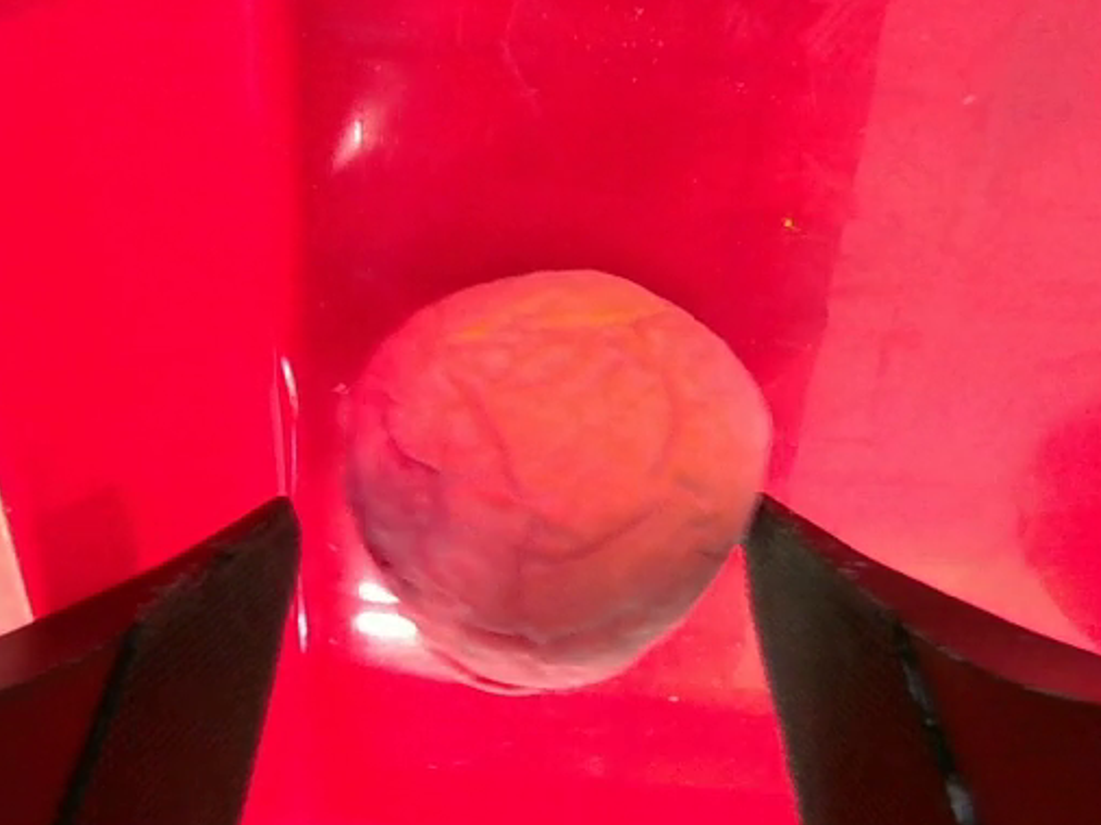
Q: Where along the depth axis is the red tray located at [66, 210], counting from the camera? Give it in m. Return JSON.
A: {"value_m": 0.099}
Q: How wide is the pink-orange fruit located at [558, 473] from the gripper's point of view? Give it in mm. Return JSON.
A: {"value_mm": 67}
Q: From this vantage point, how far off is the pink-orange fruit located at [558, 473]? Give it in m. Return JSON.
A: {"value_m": 0.125}
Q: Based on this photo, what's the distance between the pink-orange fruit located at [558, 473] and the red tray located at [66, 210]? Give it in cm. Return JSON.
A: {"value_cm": 7.3}
